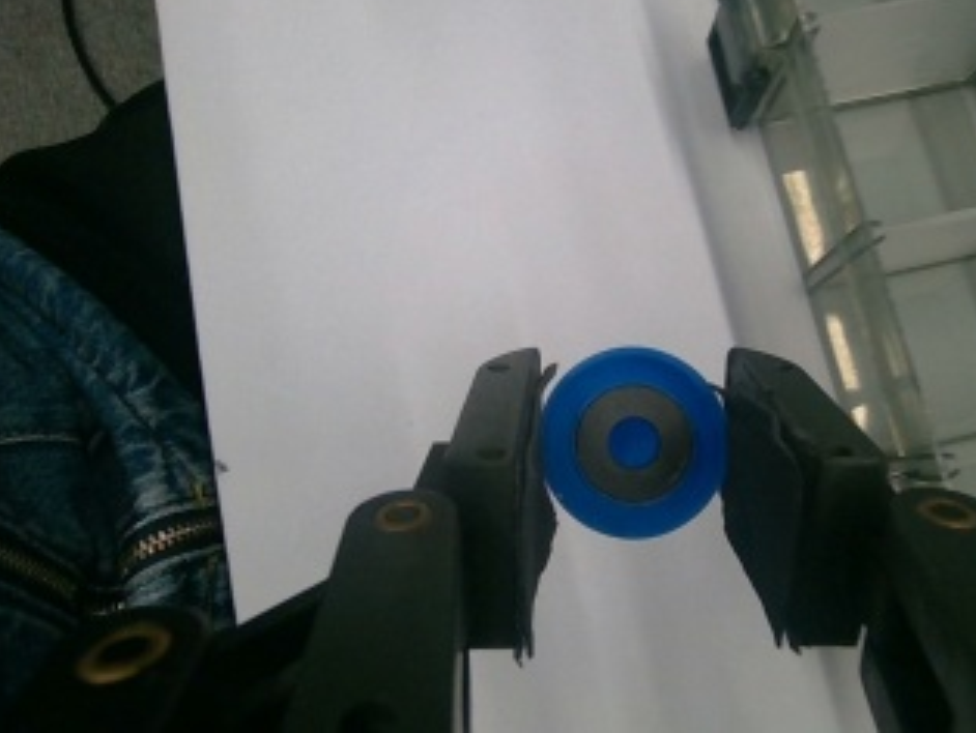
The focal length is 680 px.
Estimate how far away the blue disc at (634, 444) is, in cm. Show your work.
True size ≈ 2.6 cm
Edge pixels: (634, 349), (634, 535)
Size in pixels = 535 − 349 = 186 px
Depth = focal length × true size / size in pixels = 680 × 2.6 / 186 = 9.5 cm
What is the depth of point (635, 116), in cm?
18.5
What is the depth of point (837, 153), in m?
0.141
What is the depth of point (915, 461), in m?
0.135
